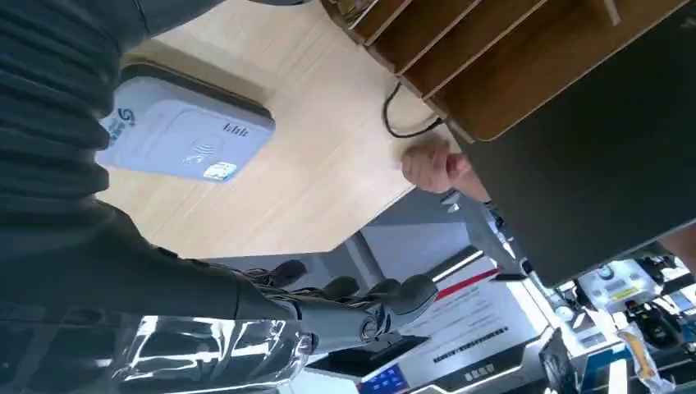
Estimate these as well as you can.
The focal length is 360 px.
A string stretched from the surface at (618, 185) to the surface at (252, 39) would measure 29 cm.
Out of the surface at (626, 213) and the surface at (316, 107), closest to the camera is the surface at (626, 213).
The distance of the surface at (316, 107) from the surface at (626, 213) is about 27 cm.
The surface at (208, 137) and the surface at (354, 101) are 15 cm apart.
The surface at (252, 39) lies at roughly 26 cm from the camera.
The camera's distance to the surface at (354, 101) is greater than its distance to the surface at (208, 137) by 9 cm.
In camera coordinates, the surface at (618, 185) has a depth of 25 cm.
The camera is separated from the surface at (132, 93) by 22 cm.
